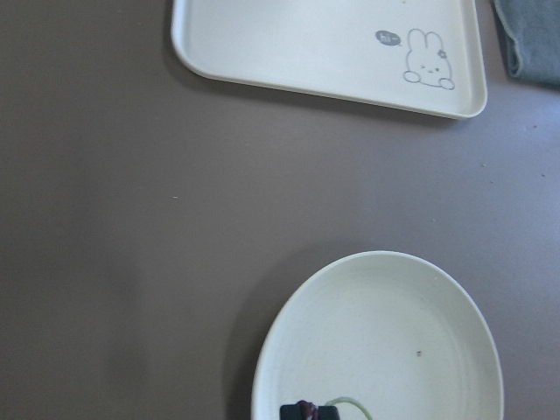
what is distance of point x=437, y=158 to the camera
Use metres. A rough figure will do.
0.38 metres
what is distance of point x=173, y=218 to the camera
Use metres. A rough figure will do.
0.29 metres
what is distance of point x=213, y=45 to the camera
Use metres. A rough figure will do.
0.33 metres
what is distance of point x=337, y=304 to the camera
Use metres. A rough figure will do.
0.31 metres
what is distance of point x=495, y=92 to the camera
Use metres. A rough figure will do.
0.43 metres
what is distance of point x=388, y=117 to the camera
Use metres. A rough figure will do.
0.37 metres
